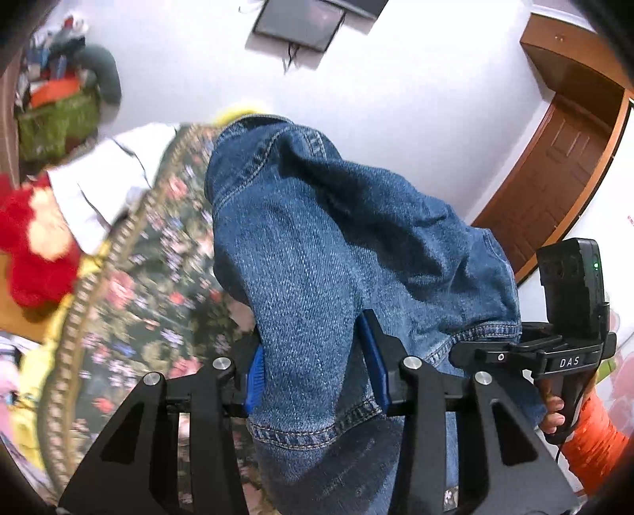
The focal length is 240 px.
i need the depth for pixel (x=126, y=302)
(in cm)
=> 24.8 cm
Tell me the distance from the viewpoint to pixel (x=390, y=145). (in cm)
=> 138.7 cm
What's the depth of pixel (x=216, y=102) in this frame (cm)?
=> 104.8 cm
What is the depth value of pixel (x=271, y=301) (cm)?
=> 10.0 cm
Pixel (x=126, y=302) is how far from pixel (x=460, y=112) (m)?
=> 1.835 m
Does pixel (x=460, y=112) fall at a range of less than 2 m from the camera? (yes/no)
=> Yes
